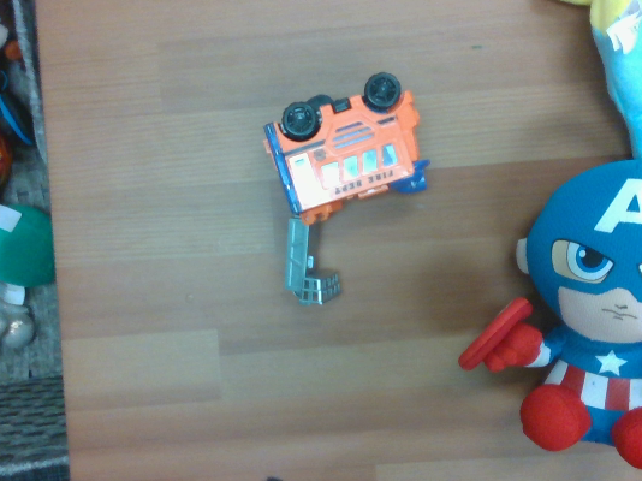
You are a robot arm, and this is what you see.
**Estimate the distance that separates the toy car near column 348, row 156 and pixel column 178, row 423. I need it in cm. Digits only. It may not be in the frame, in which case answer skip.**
17.7

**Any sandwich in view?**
Nope.

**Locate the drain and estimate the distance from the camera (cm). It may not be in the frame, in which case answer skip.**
skip

